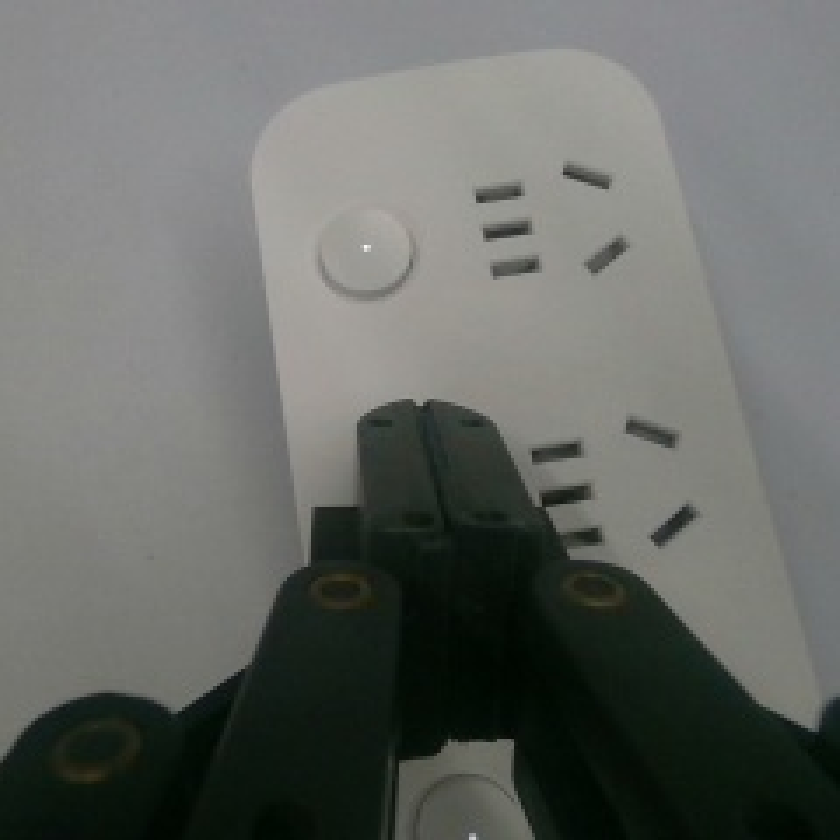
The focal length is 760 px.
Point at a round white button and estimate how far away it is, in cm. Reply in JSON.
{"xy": [365, 236], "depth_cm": 11.8}
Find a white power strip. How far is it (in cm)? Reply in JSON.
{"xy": [488, 285], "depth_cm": 11.6}
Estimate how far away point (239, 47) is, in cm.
16.5
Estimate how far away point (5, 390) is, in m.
0.149
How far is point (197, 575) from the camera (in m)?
0.140
